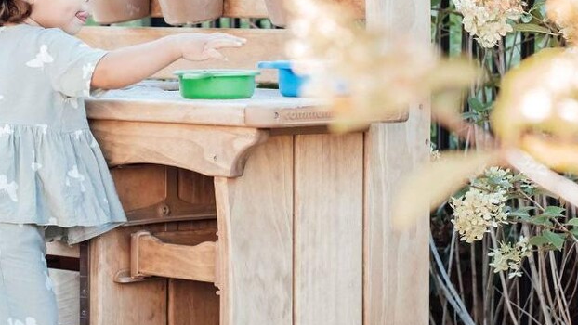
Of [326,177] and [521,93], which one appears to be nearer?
[521,93]

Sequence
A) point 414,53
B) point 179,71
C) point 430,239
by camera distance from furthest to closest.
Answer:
1. point 430,239
2. point 179,71
3. point 414,53

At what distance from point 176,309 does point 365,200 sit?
0.50 metres

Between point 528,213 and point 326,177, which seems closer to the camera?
point 326,177

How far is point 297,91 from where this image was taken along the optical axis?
2.94 meters

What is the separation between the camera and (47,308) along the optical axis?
9.72 ft

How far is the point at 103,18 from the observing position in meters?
3.56

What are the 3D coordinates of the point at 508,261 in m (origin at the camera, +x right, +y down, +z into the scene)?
(0.55, 0.25, 3.64)

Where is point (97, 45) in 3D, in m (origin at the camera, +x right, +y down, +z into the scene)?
(-0.48, -0.29, 3.58)

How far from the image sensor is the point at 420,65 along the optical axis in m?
1.05

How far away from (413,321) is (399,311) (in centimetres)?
5

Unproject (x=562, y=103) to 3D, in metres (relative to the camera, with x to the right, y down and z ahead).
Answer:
(0.23, -0.05, 1.21)

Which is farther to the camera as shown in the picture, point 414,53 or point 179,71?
point 179,71

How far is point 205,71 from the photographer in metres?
2.85

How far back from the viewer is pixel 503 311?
3.89m

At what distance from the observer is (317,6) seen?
1.10 metres

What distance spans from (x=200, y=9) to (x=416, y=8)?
1.95 feet

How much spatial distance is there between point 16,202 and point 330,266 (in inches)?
26.1

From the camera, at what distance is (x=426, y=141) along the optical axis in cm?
311

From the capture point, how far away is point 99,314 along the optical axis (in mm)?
3012

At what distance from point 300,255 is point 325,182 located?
0.54 ft

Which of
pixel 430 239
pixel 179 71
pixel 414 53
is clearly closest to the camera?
pixel 414 53

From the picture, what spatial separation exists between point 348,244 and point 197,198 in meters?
0.44
